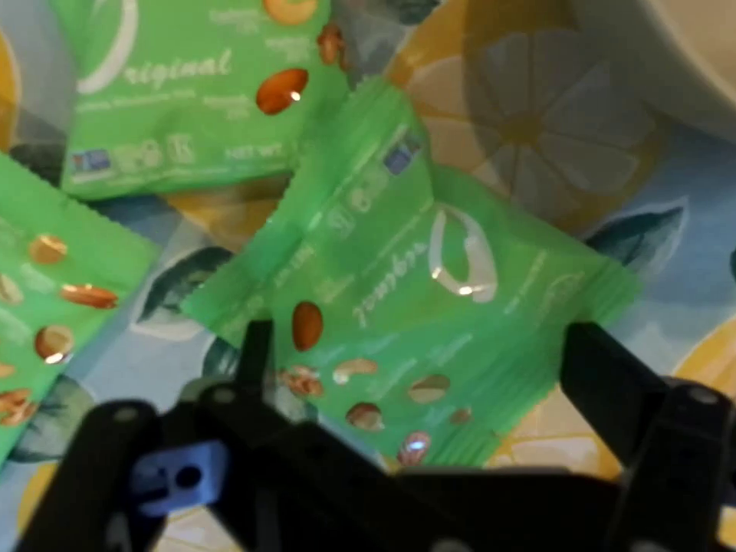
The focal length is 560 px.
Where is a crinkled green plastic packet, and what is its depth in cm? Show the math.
Location: (211, 77)
Edge pixels: (78, 99), (345, 83)
Size in pixels = √((345 - 78)² + (99 - 83)²) = 267 px
True size ≈ 6.8 cm
Distance = focal length · true size / size in pixels = 560 · 6.8 / 267 = 14.3 cm
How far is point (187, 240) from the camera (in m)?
0.168
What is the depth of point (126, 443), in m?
0.100
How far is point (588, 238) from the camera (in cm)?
16.5
